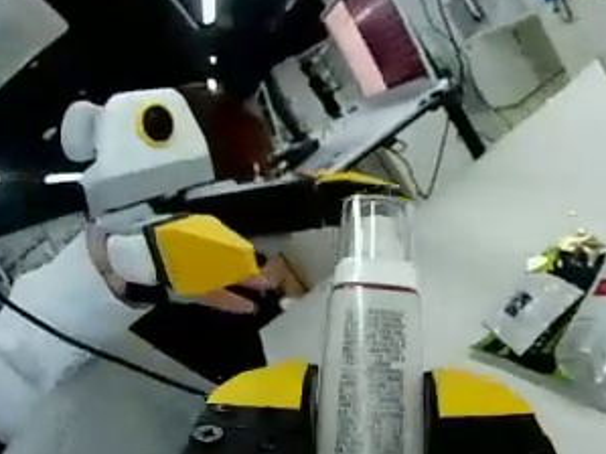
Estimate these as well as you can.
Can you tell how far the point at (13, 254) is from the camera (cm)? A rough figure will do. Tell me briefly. 496 cm from the camera.
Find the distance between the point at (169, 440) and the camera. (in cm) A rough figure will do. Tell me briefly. Roughly 30 cm.
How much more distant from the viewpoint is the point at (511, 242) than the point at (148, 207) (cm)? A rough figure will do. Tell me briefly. Estimated 15 cm.
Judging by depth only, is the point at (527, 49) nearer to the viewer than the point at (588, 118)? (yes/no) no
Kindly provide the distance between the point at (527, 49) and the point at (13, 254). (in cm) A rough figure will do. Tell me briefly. 668 cm
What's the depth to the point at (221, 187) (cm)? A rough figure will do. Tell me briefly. Around 27 cm.
